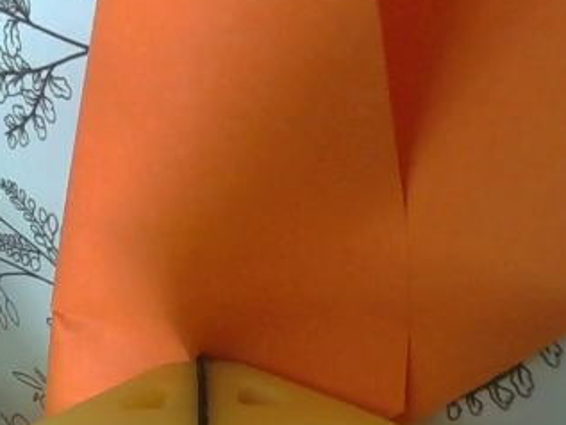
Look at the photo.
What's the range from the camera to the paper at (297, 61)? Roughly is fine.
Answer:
7 cm from the camera.
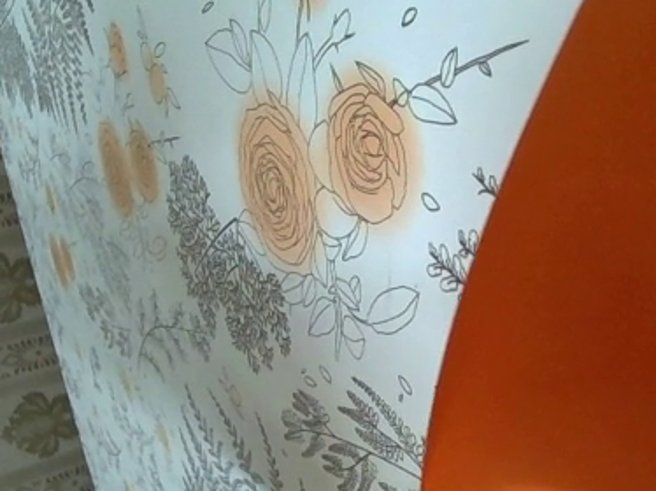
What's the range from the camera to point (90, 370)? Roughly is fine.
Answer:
49 cm from the camera.
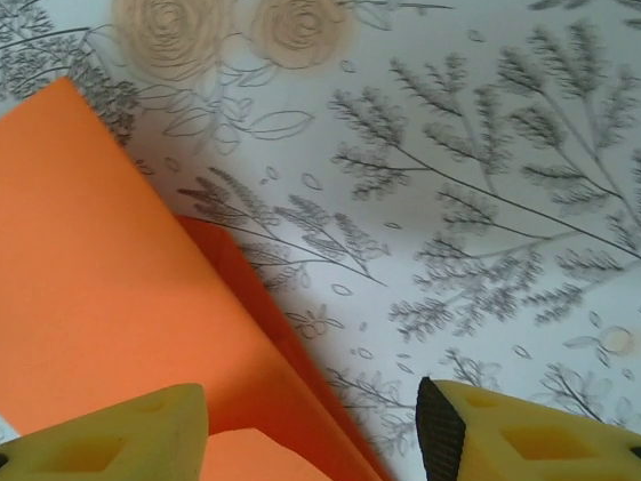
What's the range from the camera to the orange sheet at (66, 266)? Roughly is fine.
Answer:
13 cm from the camera.
